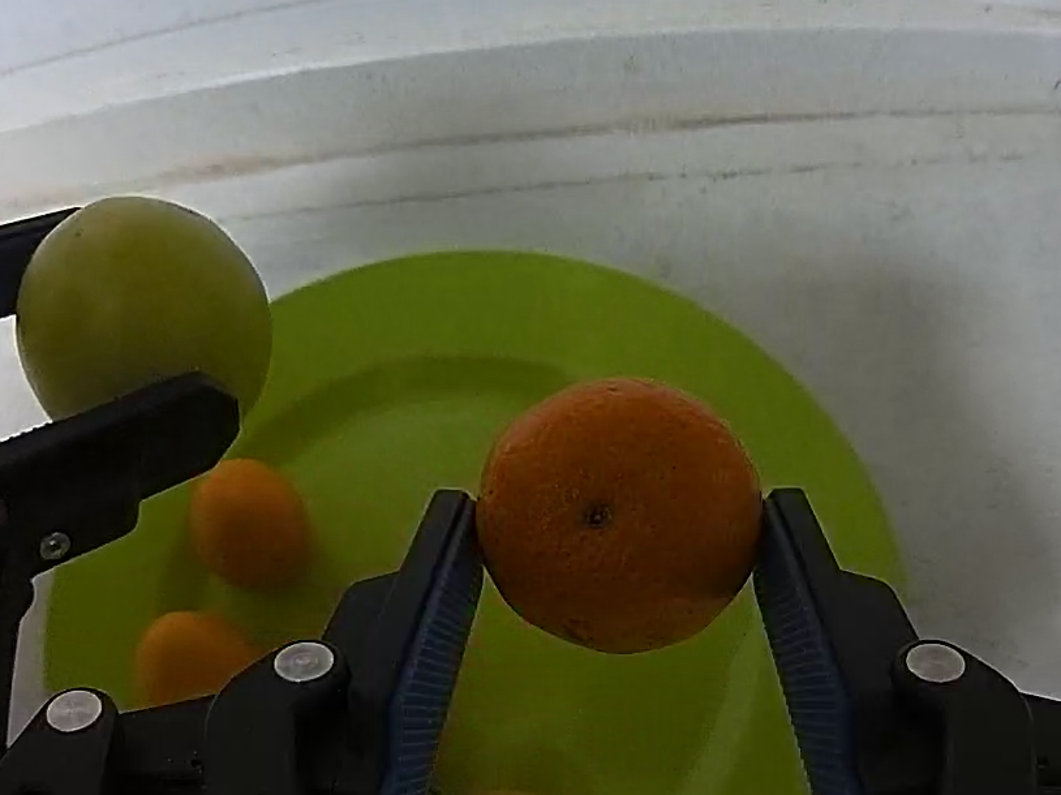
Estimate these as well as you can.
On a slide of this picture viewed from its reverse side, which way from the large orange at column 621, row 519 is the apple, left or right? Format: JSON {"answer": "right"}
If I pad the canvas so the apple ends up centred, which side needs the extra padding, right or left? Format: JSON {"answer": "left"}
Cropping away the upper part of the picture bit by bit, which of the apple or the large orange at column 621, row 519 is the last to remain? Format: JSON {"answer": "the large orange"}
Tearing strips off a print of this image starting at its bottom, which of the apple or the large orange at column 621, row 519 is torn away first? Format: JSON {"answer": "the large orange"}
